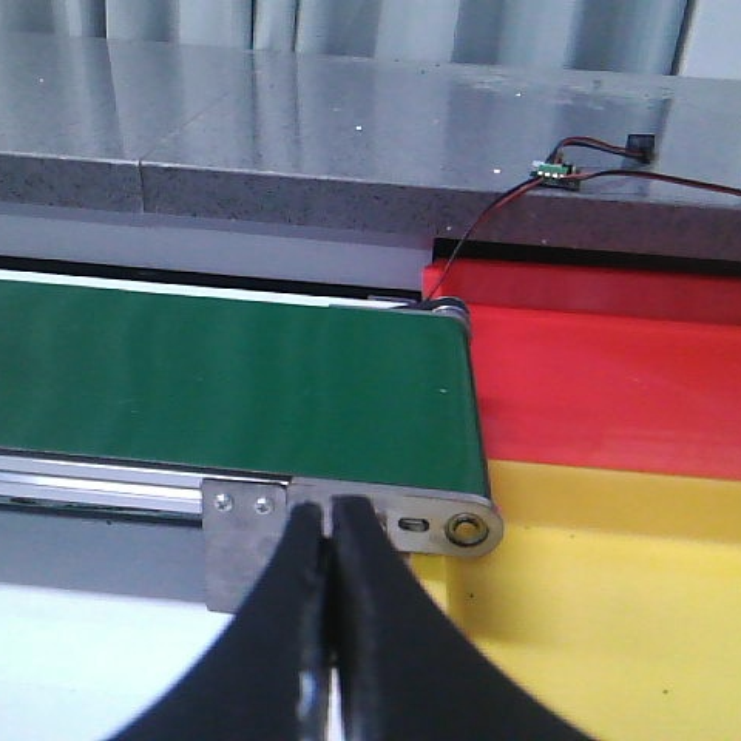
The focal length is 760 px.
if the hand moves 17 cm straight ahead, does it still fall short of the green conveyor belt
Yes.
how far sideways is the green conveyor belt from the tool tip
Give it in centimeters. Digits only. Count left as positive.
6.1
